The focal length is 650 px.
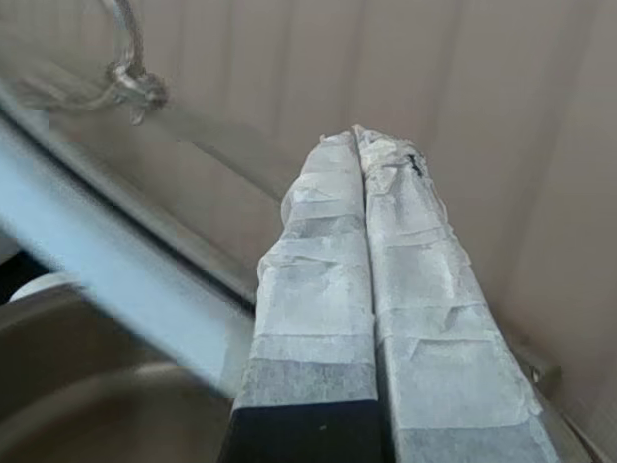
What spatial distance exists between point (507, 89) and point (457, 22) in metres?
0.051

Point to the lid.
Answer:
(25, 173)

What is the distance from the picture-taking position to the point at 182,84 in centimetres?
61.1

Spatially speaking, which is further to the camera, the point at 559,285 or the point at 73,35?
the point at 73,35

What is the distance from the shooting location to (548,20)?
0.337 m

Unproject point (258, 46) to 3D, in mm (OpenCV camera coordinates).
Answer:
(-41, -151, 517)

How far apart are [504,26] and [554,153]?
7.6 centimetres

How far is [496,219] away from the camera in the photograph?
1.298 ft

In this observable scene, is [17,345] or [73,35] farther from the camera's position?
[73,35]

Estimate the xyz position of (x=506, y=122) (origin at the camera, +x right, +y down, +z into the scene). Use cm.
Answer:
(11.4, -6.4, 37.2)

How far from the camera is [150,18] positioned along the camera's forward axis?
0.628m

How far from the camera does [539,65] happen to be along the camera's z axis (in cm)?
34.8

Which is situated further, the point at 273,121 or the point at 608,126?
the point at 273,121

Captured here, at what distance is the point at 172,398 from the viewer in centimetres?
44.6

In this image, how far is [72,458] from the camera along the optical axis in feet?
1.322

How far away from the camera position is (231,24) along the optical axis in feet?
1.751

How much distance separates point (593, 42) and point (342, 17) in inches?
7.00

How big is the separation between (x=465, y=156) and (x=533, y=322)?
0.108 meters
